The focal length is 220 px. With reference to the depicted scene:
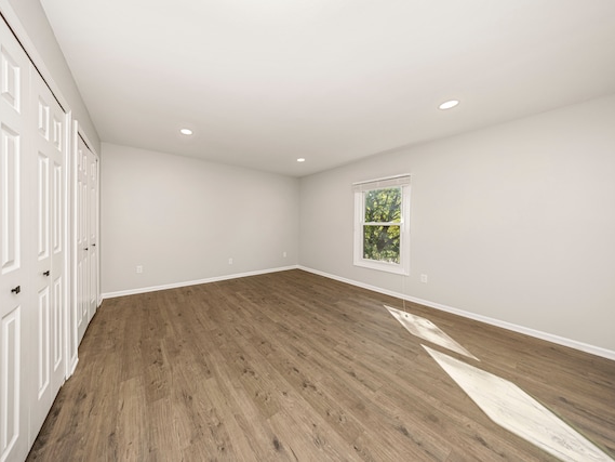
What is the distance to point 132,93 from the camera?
217 centimetres

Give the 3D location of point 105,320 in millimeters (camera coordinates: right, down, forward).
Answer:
(-2434, 1083, 2782)

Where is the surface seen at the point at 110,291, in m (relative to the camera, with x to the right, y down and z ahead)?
(-3.05, 0.94, 3.58)

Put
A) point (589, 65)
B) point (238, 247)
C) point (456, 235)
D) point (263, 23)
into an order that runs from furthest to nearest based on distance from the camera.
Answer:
point (238, 247) → point (456, 235) → point (589, 65) → point (263, 23)

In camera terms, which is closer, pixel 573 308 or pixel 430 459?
pixel 430 459

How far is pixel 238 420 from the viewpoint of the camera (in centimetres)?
140

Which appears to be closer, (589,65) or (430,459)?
(430,459)

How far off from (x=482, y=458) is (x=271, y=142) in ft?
11.9

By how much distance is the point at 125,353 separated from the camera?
83.3 inches

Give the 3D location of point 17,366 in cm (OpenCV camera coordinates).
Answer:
(-136, 64, 110)

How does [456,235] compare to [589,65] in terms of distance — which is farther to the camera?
[456,235]

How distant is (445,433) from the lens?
130cm

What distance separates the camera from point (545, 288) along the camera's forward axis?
7.63ft

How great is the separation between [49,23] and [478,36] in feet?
8.90

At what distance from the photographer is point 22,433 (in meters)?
1.13

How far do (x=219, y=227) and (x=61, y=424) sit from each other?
3.47 m

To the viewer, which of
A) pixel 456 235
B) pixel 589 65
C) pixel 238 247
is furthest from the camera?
pixel 238 247

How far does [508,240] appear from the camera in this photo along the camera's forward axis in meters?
2.56

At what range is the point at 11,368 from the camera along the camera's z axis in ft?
3.45

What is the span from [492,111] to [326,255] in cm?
357

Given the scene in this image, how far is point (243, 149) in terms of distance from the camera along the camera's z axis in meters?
3.69

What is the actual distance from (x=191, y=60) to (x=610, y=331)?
4.32 m

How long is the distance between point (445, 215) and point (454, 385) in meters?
2.15
